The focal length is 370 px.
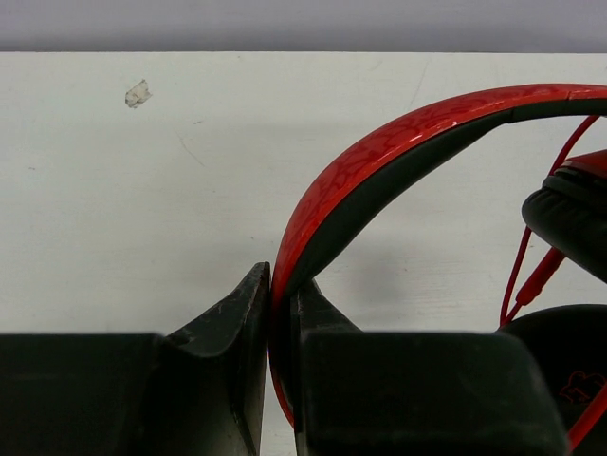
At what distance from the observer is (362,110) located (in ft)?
1.239

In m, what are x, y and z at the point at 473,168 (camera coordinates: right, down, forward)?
(0.176, -0.062, 0.368)

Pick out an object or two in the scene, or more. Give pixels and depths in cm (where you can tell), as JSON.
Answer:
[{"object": "red-and-black headband", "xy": [398, 142], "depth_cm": 10.2}, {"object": "thin red cable", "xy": [534, 277]}, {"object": "ear cup", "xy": [569, 219], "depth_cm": 12.1}]

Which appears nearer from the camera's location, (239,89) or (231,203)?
(231,203)

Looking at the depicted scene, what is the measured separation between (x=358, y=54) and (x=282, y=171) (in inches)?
6.06

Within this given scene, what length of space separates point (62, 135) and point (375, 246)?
323mm

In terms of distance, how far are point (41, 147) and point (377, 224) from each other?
33.4 centimetres

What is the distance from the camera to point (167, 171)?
358 millimetres

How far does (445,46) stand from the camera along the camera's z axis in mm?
401

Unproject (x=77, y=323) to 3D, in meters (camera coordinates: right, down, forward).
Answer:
(-0.194, 0.081, 0.326)

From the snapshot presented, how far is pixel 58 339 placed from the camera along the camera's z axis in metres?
0.034

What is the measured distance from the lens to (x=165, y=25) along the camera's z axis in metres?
0.368

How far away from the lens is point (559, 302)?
0.342 metres

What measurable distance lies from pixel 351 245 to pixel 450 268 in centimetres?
9.5

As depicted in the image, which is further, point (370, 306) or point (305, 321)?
point (370, 306)

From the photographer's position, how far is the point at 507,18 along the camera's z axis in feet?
1.195

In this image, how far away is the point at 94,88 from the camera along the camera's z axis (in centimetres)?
37.5
